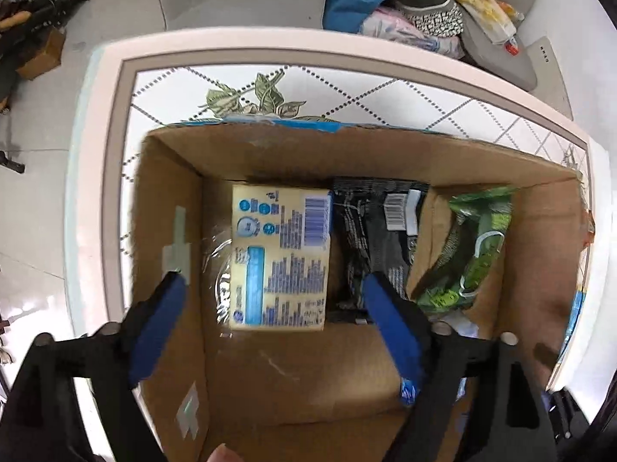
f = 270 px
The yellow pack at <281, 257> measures 6 centimetres across.
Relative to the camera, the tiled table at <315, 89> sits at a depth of 21 centimetres.
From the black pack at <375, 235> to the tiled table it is 13 centimetres.
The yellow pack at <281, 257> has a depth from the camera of 15 centimetres.
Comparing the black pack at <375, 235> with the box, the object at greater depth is the black pack.
